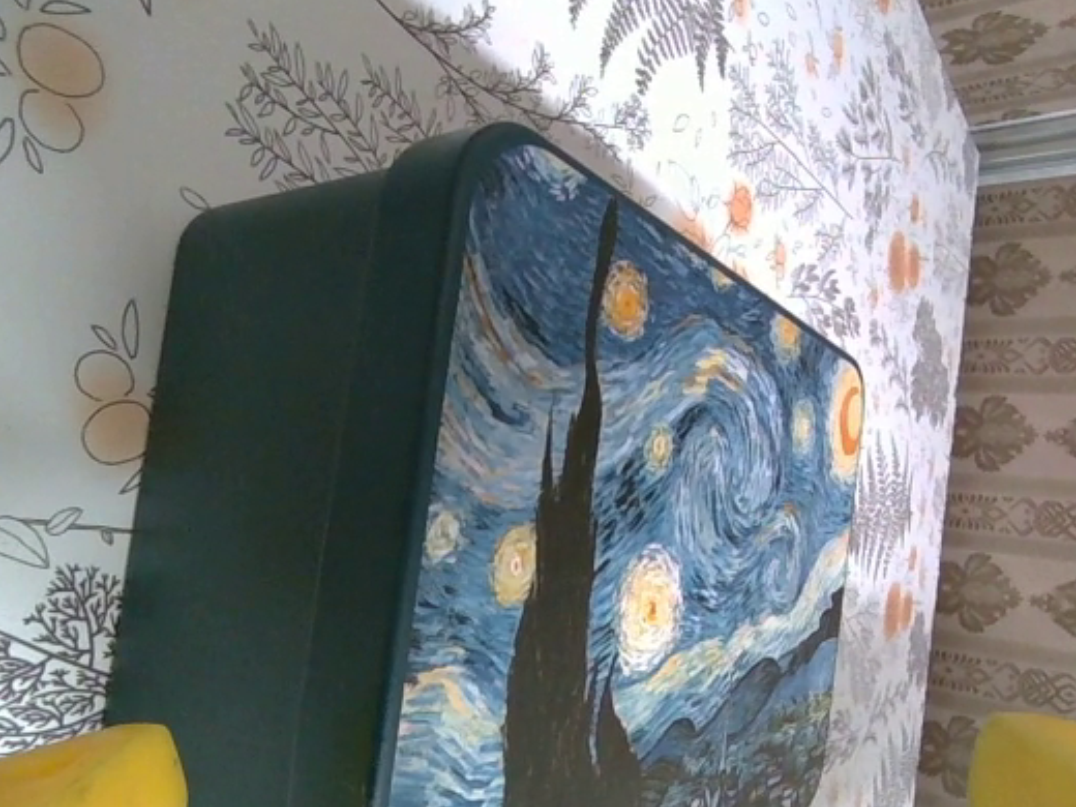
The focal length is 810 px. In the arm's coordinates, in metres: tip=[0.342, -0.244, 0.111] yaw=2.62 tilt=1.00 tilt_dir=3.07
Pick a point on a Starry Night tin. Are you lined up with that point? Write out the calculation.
Starry Night tin: pixel (485, 582)
Spot straight below the gripper: (449, 717)
Offset right in the image ≈ 0.007 m
Offset up in the image ≈ 0.017 m
Image right, in the arm's axes = (cos(yaw), sin(yaw)) = (cos(2.62), sin(2.62)) = (-0.867, 0.498)
Image up, in the arm's axes = (-sin(yaw), cos(yaw)) = (-0.498, -0.867)
Move = offset right × image right + offset up × image up = 0.007 × (-0.867, 0.498) + 0.017 × (-0.498, -0.867) = (-0.015, -0.011) m
Goal = tip + move = (0.342, -0.244) + (-0.015, -0.011) = (0.327, -0.255) m
Length of the move = √((-0.015)² + (-0.011)²) = 0.019 m
Lined up (within 0.02 m)? 0.019 < 0.02, so yes
